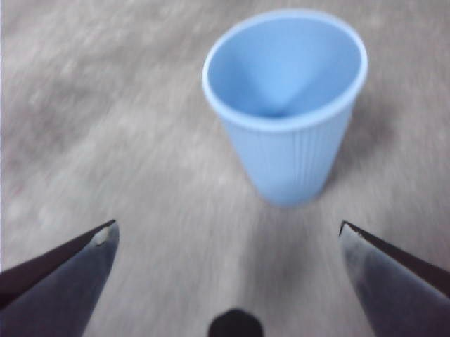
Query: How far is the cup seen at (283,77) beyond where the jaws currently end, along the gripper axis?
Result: ~10.1 cm
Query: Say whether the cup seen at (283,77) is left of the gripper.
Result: no
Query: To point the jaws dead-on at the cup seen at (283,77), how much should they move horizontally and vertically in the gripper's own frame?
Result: right by 3.5 cm / up by 5.2 cm
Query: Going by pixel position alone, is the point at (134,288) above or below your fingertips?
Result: below
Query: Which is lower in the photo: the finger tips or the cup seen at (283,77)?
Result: the finger tips
